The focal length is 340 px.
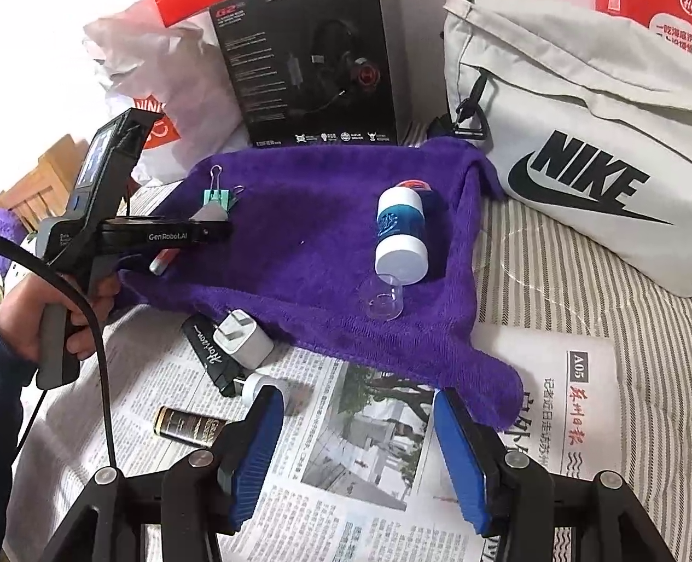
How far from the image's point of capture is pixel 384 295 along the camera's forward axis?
0.233 metres

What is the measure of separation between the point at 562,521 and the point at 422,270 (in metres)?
0.180

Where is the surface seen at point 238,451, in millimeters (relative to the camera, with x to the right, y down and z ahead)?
(-28, 44, 76)

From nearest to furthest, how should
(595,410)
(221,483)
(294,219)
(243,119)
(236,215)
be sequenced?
(221,483)
(595,410)
(294,219)
(236,215)
(243,119)

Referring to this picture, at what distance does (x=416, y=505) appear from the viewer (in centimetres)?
14.2

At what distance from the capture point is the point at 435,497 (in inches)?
5.62

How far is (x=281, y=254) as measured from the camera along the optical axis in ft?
0.933

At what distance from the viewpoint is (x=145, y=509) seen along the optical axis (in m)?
0.058

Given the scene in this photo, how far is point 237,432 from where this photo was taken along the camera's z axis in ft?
0.280

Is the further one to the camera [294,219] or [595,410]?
[294,219]

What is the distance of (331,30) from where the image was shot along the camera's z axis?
29.3 centimetres

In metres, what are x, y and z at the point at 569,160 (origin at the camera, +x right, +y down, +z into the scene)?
(0.168, -0.096, 0.204)

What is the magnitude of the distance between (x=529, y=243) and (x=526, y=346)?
105 millimetres

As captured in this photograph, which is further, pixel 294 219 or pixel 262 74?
pixel 262 74

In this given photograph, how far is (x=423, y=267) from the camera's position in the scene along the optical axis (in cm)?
21.9

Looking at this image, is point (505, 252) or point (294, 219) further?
point (294, 219)

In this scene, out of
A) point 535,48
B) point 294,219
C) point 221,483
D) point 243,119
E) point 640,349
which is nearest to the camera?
point 221,483

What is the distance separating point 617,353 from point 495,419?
0.109 m

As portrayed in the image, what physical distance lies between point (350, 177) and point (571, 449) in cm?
30.6

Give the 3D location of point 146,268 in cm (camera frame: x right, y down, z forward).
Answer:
(-20.9, -1.7, 30.8)

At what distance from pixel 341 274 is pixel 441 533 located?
0.189m

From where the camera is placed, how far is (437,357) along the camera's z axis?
165 mm

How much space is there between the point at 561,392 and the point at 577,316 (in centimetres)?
6.8
